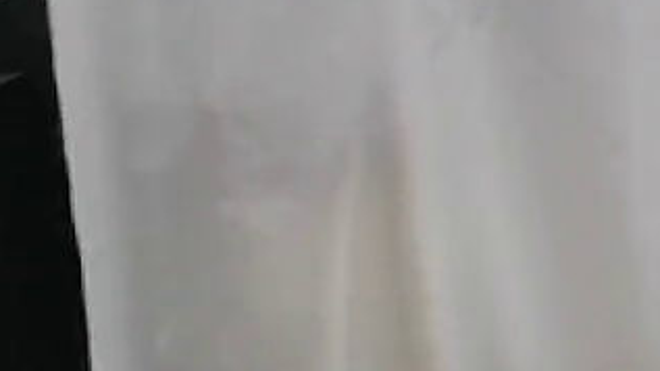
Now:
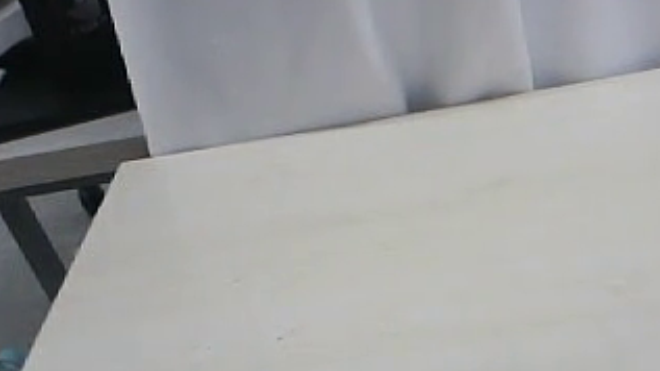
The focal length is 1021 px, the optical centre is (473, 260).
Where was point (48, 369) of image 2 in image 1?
out of view
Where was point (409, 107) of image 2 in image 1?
out of view
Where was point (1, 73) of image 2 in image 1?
out of view
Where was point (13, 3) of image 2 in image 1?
out of view
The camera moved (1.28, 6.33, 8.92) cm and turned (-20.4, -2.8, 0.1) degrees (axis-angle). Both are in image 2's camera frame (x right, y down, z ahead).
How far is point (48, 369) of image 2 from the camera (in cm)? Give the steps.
In image 1: out of view, so can't triangulate
Depth by eye ≈ 49.5 cm
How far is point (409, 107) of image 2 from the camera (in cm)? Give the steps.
In image 1: out of view, so can't triangulate
Depth by eye ≈ 68.9 cm
